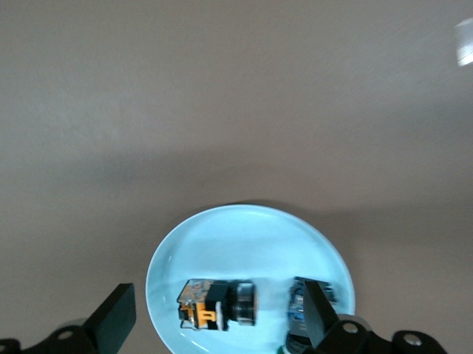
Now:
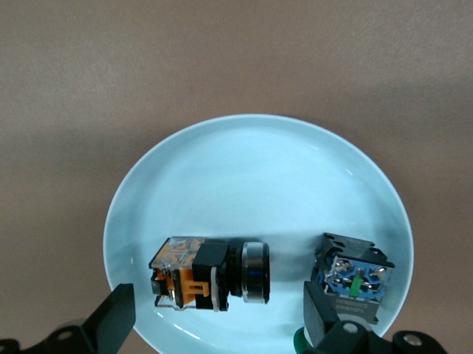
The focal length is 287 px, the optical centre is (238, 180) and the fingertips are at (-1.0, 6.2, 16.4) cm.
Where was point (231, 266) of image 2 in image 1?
[230, 301]
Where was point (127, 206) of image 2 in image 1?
[162, 259]
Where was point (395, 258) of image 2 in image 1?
[342, 296]
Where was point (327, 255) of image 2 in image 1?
[295, 293]
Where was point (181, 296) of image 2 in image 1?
[197, 320]
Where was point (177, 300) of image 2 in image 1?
[195, 324]
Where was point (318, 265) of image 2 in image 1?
[290, 299]
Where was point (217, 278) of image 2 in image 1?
[221, 308]
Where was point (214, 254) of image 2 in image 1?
[219, 292]
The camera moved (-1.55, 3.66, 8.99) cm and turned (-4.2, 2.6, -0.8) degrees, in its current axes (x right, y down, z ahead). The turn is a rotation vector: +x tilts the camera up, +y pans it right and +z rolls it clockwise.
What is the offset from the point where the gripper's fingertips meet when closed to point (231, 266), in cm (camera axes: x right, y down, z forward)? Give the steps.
Same point in image 1: (230, 301)
Lens distortion: small
Corrected for the turn = (230, 301) rotated by (4.2, -2.6, 0.8) degrees = (216, 277)
Disparity in x = 216 − 231 = -15 px
Pixels from centre = 216 − 238 = -22 px
Depth = (focal length × move right − pixels from centre × move ahead) ÷ disparity = (287 × (-1.55) − (-22) × 8.99) ÷ (-15) = (-444.85 − (-197.78)) ÷ (-15) = -247.07 ÷ (-15) = 16.5 cm
Right of the camera = (x − centre x) × depth ÷ focal length = (231 − 238) × 16.5 ÷ 287 = -0.4 cm
Down from the camera = (y − centre y) × depth ÷ focal length = (266 − 180) × 16.5 ÷ 287 = 4.9 cm
Offset = (right, down, depth) − fingertips = (-0.4, 4.9, 16.5) − (-1.0, 6.2, 16.4) = (0.6, -1.3, 0.1) cm
Between the fingers? maybe
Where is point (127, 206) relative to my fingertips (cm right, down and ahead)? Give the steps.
Same point in image 1: (162, 259)
Lens distortion: small
Corrected for the turn = (162, 259) rotated by (4.2, -2.6, 0.8) degrees = (148, 237)
Disparity in y = 237 − 206 = 31 px
Pixels from centre = 237 − 180 = 57 px
Depth = (focal length × move down − pixels from centre × move ahead) ÷ disparity = (287 × 3.66 − 57 × 8.99) ÷ 31 = (1050.42 − 512.43) ÷ 31 = 537.99 ÷ 31 = 17.4 cm
Right of the camera = (x − centre x) × depth ÷ focal length = (127 − 238) × 17.4 ÷ 287 = -6.7 cm
Down from the camera = (y − centre y) × depth ÷ focal length = (206 − 180) × 17.4 ÷ 287 = 1.6 cm
Offset = (right, down, depth) − fingertips = (-6.7, 1.6, 17.4) − (-1.0, 6.2, 16.4) = (-5.7, -4.6, 1.0) cm
Between the fingers? no
